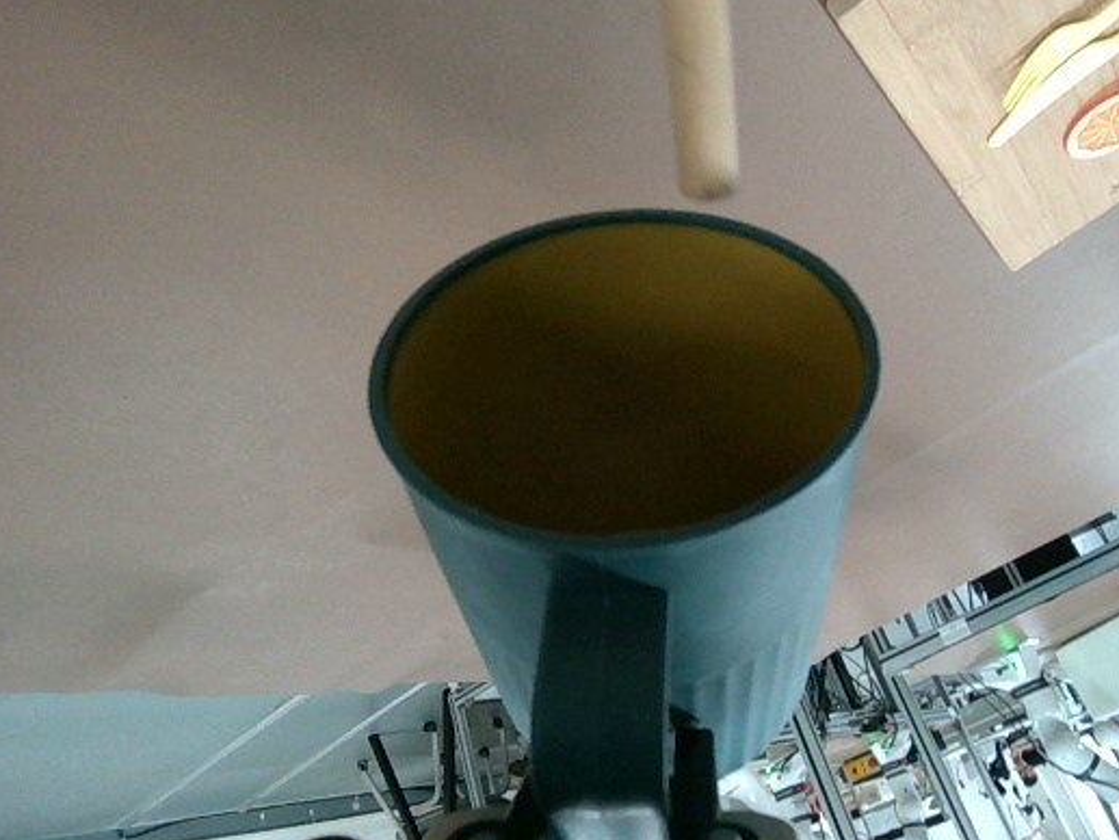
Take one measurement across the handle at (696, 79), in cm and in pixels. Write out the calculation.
Physical size ≈ 3.1 cm
Opposite edges: (670, 81), (732, 77)
Size in pixels = √((732 − 670)² + (81 − 77)²) = 62 px
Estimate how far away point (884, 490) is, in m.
1.04
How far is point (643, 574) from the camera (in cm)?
11.4
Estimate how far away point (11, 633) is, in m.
0.66
